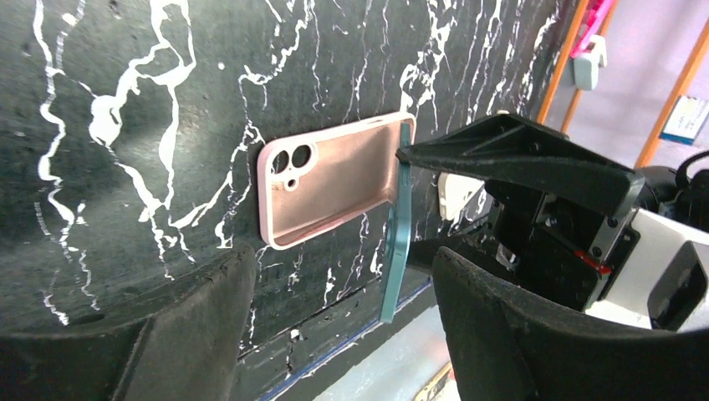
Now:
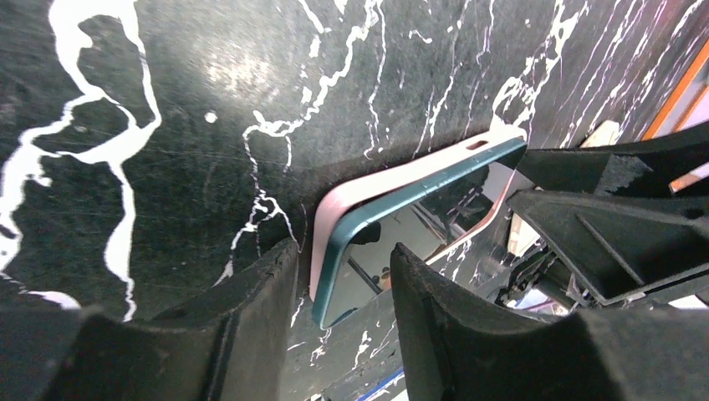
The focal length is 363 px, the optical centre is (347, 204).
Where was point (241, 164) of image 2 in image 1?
[237, 99]
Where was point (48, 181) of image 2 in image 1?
[138, 92]
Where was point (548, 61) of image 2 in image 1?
[435, 56]
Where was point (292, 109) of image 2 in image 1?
[266, 67]
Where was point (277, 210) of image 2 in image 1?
[259, 138]
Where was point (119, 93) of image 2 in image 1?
[177, 45]
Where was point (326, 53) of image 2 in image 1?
[284, 35]
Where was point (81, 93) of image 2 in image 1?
[159, 42]
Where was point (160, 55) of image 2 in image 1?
[197, 26]
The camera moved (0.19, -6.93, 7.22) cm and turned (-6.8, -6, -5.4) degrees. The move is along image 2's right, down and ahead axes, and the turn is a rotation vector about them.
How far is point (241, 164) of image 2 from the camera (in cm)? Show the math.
Same point in image 1: (237, 99)
Lens distortion: small
Without the rotation = (237, 99) rotated by (6.8, 6, 5.4) degrees = (286, 45)
Parallax in y = 45 - 164 = -119 px
Pixels from centre = 45 - 204 = -159 px
Depth = (focal length · move down - pixels from centre · move ahead) / parallax = (363 · (-6.93) - (-159) · 7.22) / (-119) = (-2515.59 - (-1147.98)) / (-119) = -1367.61 / (-119) = 11.5 cm
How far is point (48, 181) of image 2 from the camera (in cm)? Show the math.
Same point in image 1: (138, 92)
Lens distortion: small
Without the rotation = (138, 92) rotated by (6.8, 6, 5.4) degrees = (191, 32)
Parallax in y = 32 - 181 = -149 px
Pixels from centre = 32 - 204 = -172 px
Depth = (focal length · move down - pixels from centre · move ahead) / parallax = (363 · (-6.93) - (-172) · 7.22) / (-149) = (-2515.59 - (-1241.84)) / (-149) = -1273.75 / (-149) = 8.5 cm
